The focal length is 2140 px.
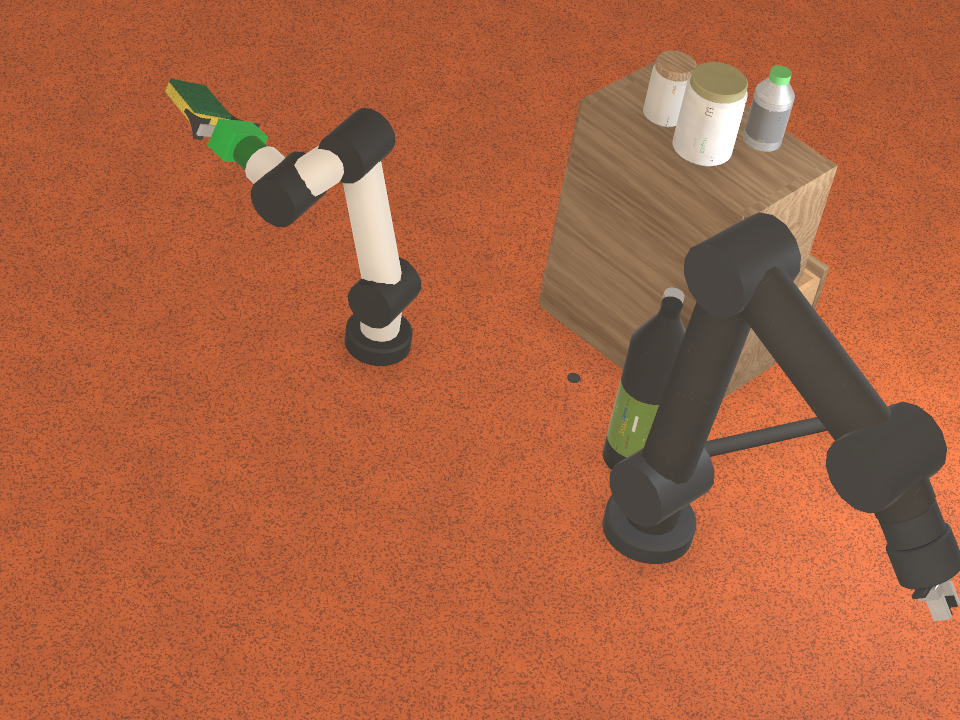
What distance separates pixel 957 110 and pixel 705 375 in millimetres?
1374

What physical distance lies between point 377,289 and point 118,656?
0.687 metres

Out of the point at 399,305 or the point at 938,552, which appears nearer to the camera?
the point at 938,552

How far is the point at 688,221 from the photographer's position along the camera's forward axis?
306.0 centimetres

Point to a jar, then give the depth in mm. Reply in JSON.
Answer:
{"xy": [668, 87], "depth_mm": 3046}

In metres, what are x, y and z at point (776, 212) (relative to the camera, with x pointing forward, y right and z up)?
(3.030, 0.420, 0.209)

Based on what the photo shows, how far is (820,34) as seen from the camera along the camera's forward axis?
405.4cm

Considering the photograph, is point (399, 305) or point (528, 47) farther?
point (528, 47)

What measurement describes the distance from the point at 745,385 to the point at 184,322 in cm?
87.1

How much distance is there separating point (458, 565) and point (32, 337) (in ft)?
2.442

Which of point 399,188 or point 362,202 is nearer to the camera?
point 362,202

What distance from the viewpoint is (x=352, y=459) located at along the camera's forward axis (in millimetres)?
3099

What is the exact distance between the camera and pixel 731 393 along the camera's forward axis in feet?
10.847

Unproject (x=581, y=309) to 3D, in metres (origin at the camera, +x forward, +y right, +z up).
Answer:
(3.321, 0.158, 0.078)

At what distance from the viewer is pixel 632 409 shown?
120.38 inches

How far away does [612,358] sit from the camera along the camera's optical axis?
3317 millimetres

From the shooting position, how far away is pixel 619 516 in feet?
9.974

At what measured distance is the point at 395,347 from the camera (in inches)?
127.12
